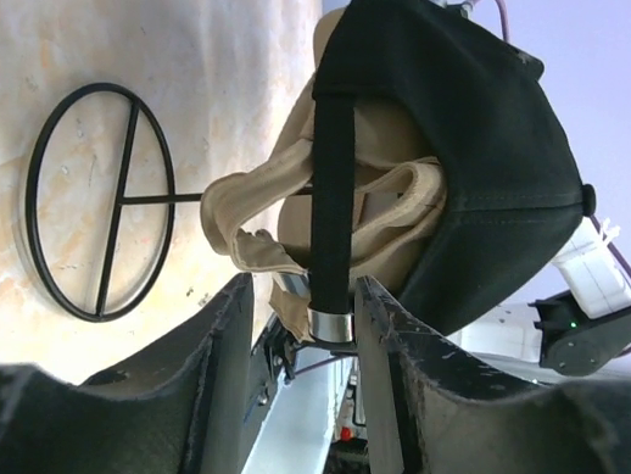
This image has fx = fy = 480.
**Question:** Compute the depth of the spot at [179, 208] in camera coordinates. Use centimeters. Digits only.
**Answer:** 37.6

**Question:** Of the spot at [381, 278] and the spot at [236, 10], which lies nearer to the camera?
**Answer:** spot at [381, 278]

**Question:** Can you tell how far the spot at [495, 85] is from the camera? Use centimeters. Digits only.
**Answer:** 19.6

